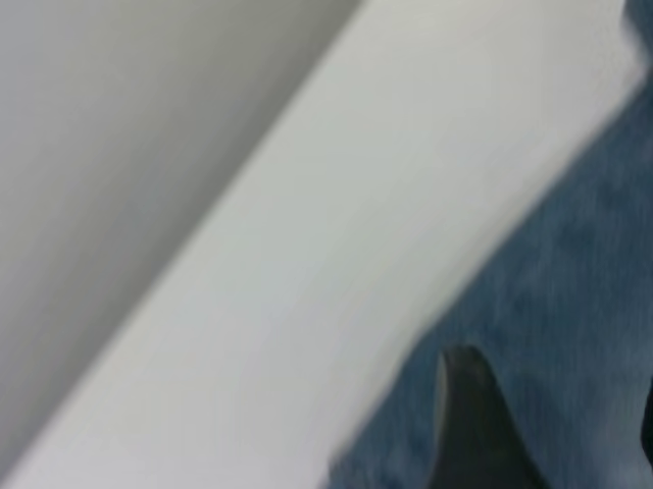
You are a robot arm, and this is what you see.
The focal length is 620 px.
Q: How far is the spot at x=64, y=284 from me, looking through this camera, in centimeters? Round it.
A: 35
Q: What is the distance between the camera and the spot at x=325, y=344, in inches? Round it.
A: 11
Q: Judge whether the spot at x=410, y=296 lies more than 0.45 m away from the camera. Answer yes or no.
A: No
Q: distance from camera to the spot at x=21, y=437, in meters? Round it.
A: 0.35
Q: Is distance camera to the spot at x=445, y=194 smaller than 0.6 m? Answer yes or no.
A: Yes
